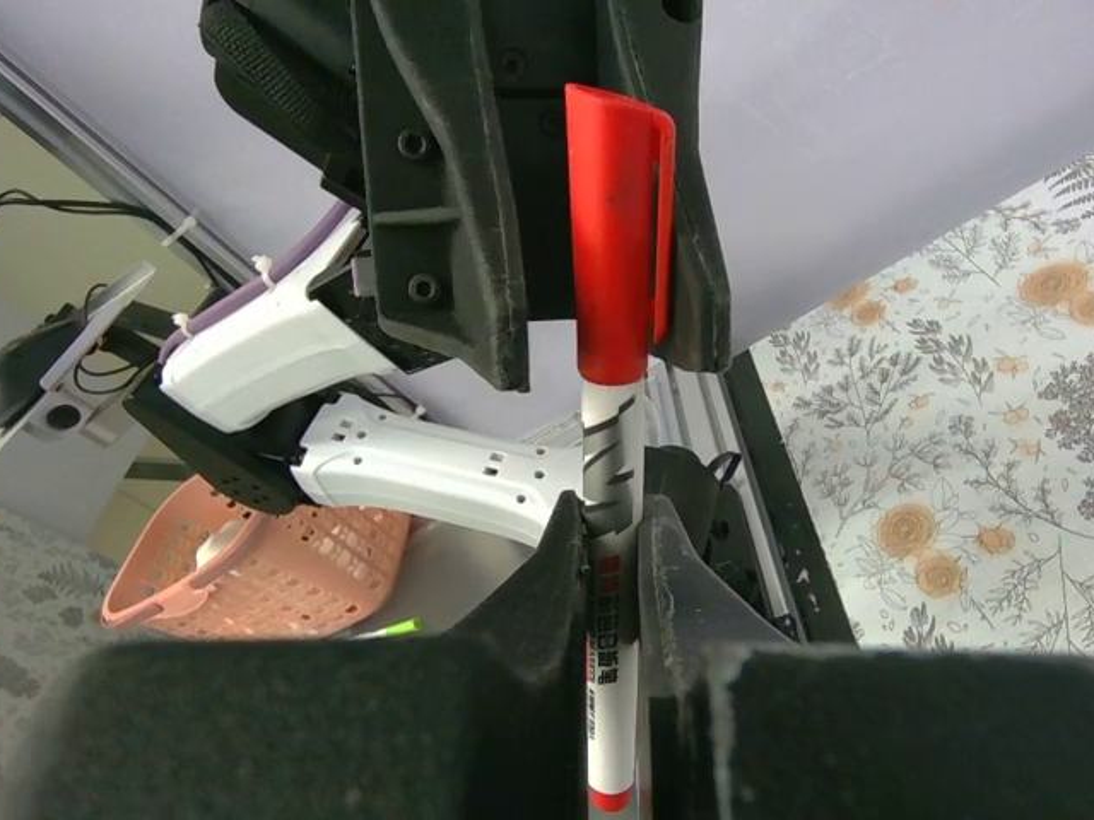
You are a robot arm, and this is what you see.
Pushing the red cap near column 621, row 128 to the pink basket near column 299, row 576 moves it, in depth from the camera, farther
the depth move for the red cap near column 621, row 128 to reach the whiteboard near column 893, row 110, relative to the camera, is farther
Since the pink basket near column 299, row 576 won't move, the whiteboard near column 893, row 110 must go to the left in the image to meet it.
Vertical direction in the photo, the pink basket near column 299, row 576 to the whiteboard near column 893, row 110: up.
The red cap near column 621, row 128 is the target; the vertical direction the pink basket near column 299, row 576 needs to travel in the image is up.
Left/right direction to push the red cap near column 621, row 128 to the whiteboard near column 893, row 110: right.
